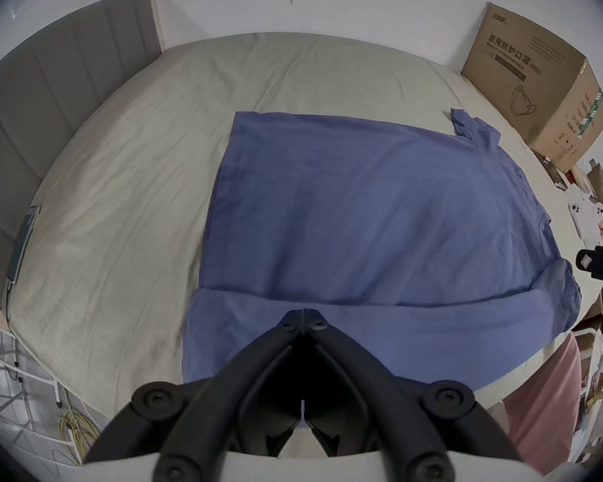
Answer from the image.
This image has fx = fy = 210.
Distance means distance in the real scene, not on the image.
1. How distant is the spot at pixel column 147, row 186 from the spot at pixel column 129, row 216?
roughly 0.047 metres
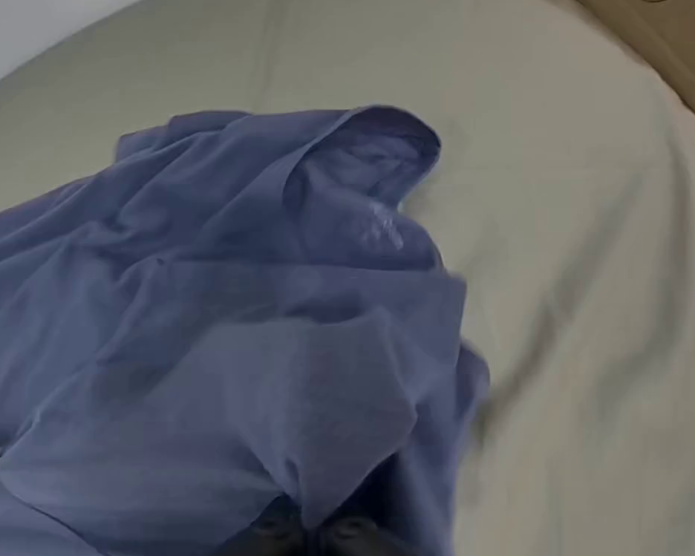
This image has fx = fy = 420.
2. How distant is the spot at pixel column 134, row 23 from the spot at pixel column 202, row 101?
roughly 0.314 metres
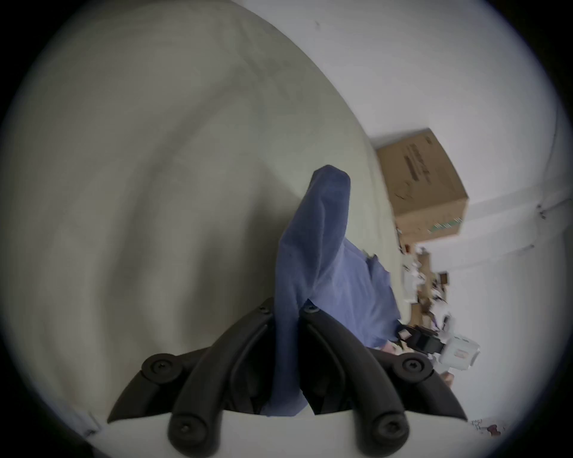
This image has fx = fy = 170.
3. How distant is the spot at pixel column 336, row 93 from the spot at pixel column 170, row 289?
roughly 0.993 metres
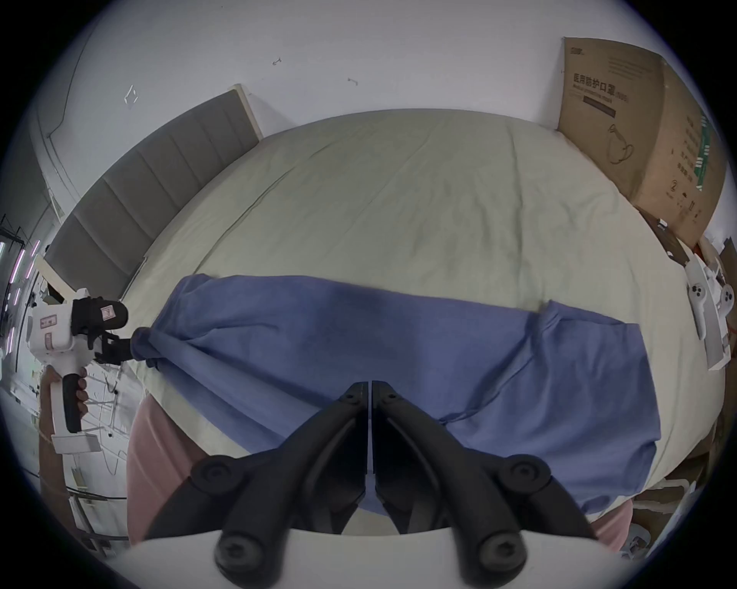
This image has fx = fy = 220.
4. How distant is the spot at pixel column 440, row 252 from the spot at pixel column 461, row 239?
roughly 0.035 metres
